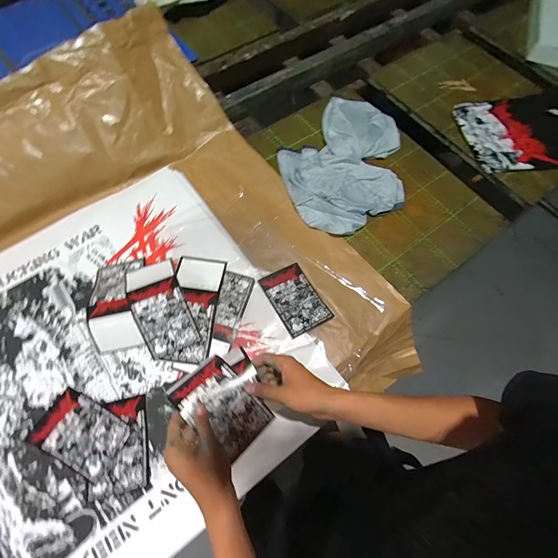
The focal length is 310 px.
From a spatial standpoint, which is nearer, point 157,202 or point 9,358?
point 9,358

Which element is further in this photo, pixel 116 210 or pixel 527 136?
pixel 527 136

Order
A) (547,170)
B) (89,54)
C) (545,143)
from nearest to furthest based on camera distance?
1. (89,54)
2. (547,170)
3. (545,143)

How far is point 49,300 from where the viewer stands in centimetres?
60.9

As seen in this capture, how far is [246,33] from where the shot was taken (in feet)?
4.05

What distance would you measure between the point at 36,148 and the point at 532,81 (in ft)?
4.29

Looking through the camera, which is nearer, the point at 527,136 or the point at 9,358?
the point at 9,358

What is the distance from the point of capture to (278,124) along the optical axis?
0.84m

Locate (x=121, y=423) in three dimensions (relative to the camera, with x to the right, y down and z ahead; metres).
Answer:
(-0.271, 0.248, 0.527)

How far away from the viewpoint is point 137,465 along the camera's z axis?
505 mm

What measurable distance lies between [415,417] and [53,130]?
85.6 centimetres

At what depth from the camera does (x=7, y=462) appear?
497mm

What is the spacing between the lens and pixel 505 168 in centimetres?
76.5

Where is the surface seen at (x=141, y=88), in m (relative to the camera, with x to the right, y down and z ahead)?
(-0.308, -0.428, 0.689)

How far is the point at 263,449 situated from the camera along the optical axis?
512 mm

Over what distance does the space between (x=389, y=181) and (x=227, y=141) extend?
0.42 m

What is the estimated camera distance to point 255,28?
1.21 m

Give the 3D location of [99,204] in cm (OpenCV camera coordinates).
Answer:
(-41.0, -17.0, 70.0)

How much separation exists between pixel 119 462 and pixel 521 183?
106.1 cm

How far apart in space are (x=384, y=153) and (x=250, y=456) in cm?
73.4

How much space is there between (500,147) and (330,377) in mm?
729

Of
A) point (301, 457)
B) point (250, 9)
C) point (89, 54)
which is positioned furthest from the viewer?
point (250, 9)

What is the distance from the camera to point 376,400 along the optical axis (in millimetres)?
435
